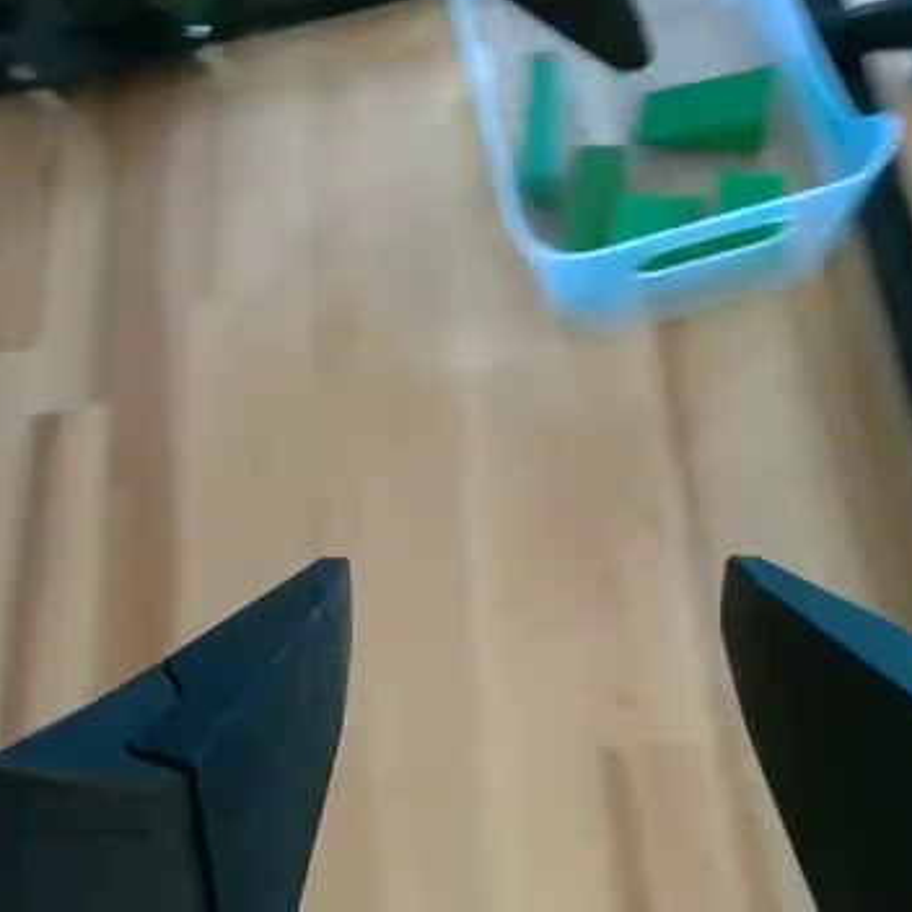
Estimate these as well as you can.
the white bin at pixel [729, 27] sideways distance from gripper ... Right: 121 millimeters.
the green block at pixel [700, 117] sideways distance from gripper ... Right: 98 millimeters.
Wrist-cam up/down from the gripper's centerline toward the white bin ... Up.
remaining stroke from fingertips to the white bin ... 372 millimeters.
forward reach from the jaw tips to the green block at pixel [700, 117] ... 323 millimeters.
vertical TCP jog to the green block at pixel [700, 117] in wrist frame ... Up: 63 millimeters.
